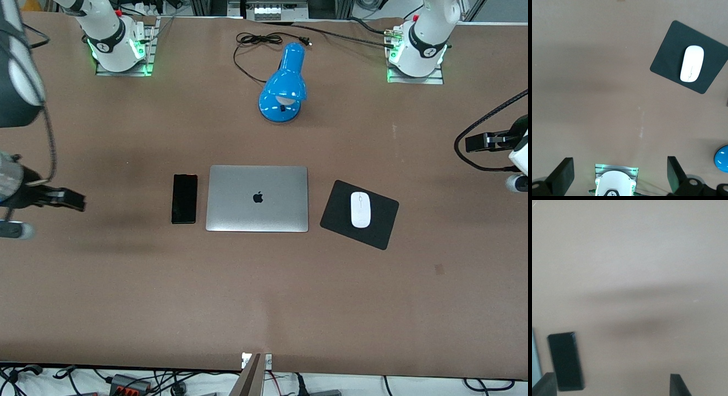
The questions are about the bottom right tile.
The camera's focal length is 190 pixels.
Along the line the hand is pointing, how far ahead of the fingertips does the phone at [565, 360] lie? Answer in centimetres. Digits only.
32.9
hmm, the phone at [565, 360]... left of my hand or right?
left
